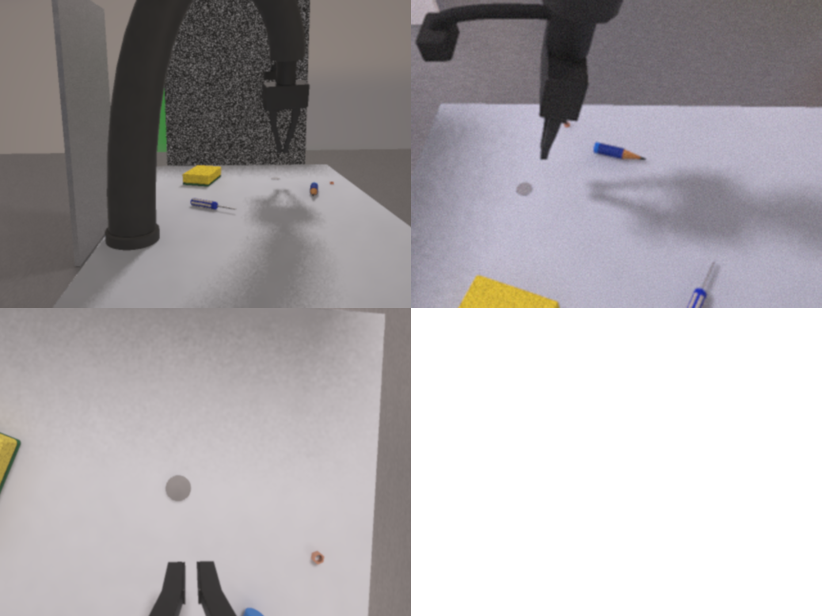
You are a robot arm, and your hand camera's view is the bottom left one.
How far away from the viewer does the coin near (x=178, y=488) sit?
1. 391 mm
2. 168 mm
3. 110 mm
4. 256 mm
4. 256 mm
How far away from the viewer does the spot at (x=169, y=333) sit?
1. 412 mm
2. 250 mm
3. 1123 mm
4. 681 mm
2. 250 mm
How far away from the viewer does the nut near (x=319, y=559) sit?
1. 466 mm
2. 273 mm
2. 273 mm
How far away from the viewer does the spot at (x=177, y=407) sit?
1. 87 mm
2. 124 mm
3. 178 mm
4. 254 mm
4. 254 mm
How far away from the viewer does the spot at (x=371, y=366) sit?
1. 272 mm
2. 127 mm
1. 272 mm
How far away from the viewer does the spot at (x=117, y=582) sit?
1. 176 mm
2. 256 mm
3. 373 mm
2. 256 mm
